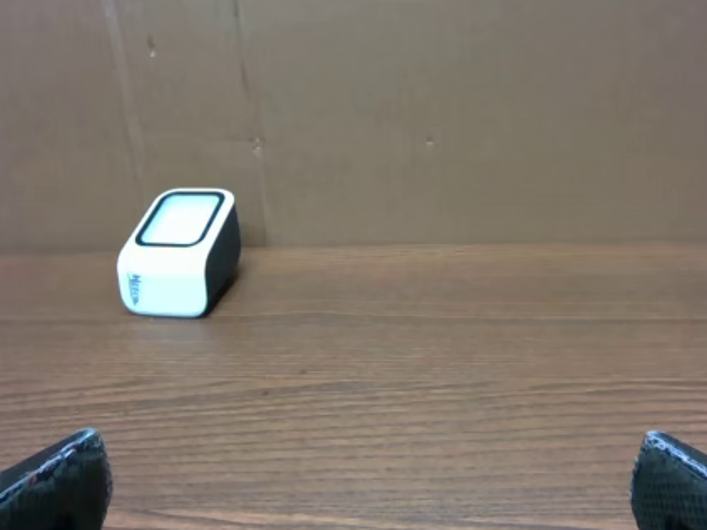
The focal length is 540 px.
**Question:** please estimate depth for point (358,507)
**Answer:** 31.0 centimeters

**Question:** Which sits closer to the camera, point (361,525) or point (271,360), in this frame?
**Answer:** Point (361,525)

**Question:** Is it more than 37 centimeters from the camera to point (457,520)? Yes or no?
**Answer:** No

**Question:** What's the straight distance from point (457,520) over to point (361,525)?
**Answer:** 5.3 centimeters

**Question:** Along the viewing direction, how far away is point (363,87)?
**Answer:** 57.5 centimeters

